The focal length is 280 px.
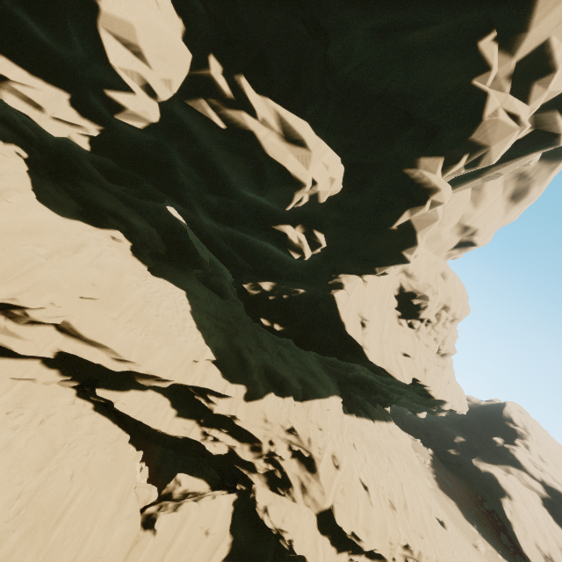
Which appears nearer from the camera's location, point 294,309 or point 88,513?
point 88,513

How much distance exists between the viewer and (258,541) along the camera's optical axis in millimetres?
13984

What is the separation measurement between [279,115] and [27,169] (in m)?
10.2

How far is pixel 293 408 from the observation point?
16719 millimetres

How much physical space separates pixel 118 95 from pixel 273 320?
38.3 feet

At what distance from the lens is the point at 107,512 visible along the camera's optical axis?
9938mm

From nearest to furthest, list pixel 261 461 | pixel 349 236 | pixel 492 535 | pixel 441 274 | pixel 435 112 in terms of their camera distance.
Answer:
pixel 435 112 → pixel 261 461 → pixel 349 236 → pixel 441 274 → pixel 492 535

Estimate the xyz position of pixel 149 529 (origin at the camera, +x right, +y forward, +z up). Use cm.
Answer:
(-538, 1152, -1017)

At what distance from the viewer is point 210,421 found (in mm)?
14148

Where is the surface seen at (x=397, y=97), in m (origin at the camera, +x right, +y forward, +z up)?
(5.31, 12.81, 8.39)

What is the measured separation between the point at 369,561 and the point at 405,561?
241 cm

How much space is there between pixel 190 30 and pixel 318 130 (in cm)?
658

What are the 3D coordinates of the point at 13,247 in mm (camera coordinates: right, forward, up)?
(-8512, 8945, 1076)

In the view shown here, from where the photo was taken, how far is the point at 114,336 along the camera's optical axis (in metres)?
10.9

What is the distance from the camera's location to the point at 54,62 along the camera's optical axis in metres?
8.99

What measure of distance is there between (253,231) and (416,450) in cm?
6077

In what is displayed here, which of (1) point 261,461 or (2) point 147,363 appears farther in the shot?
(1) point 261,461

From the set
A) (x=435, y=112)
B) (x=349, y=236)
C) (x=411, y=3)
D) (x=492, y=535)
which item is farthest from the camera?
(x=492, y=535)

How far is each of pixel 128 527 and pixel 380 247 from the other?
57.5ft

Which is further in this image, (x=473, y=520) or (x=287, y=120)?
(x=473, y=520)

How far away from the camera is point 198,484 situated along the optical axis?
14711 millimetres

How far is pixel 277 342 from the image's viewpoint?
23.3m

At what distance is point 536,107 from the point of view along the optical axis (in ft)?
42.7
